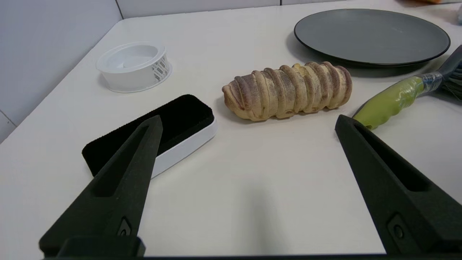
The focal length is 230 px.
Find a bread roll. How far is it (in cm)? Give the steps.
Location: (289, 90)
Opposite edges: (224, 101), (351, 80)
Size in the image = √((351 − 224)² + (101 − 80)²) = 129 px
Real size ≈ 14.3 cm
Depth = focal length × real size ÷ size in the image = 230 × 14.3 ÷ 129 = 25.5 cm
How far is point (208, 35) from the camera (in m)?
0.474
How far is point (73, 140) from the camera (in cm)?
27.0
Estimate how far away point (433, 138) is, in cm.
23.2
